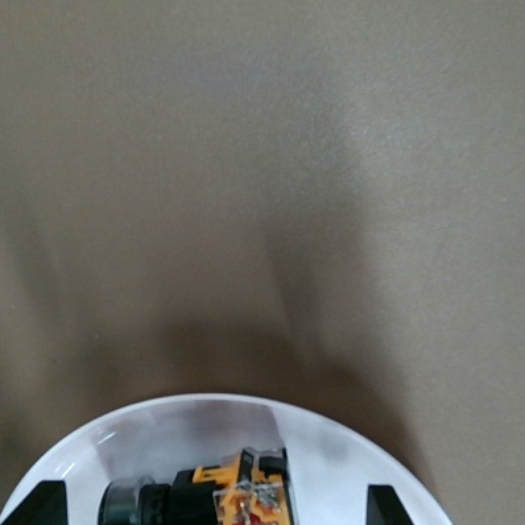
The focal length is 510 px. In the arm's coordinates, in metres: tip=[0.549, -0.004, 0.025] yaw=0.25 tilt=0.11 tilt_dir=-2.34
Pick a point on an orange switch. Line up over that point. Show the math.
Orange switch: pixel (238, 523)
Going straight down, the gripper lands at: (222, 491)
Offset right in the picture ≈ 0.005 m
Offset up in the picture ≈ -0.010 m
Picture right, in the arm's axes = (cos(yaw), sin(yaw)) = (cos(0.25), sin(0.25)) = (0.969, 0.247)
Picture up, in the arm's axes = (-sin(yaw), cos(yaw)) = (-0.247, 0.969)
Move = offset right × picture right + offset up × picture up = 0.005 × (0.969, 0.247) + (-0.010) × (-0.247, 0.969) = (0.007, -0.008) m
Goal = tip + move = (0.549, -0.004) + (0.007, -0.008) = (0.556, -0.012) m
Length of the move = √(0.007² + (-0.008)²) = 0.011 m
Already lined up (within 0.02 m)? 0.011 < 0.02, so yes
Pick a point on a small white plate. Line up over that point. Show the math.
Small white plate: pixel (358, 454)
Going straight down, the gripper lands at: (222, 491)
Offset right in the picture ≈ 0.046 m
Offset up in the picture ≈ 0.003 m
Picture right, in the arm's axes = (cos(yaw), sin(yaw)) = (cos(0.25), sin(0.25)) = (0.969, 0.247)
Picture up, in the arm's axes = (-sin(yaw), cos(yaw)) = (-0.247, 0.969)
Move = offset right × picture right + offset up × picture up = 0.046 × (0.969, 0.247) + 0.003 × (-0.247, 0.969) = (0.044, 0.014) m
Goal = tip + move = (0.549, -0.004) + (0.044, 0.014) = (0.593, 0.010) m
Length of the move = √(0.044² + 0.014²) = 0.046 m
Already lined up (within 0.02 m)? 0.046 ≥ 0.02, so no
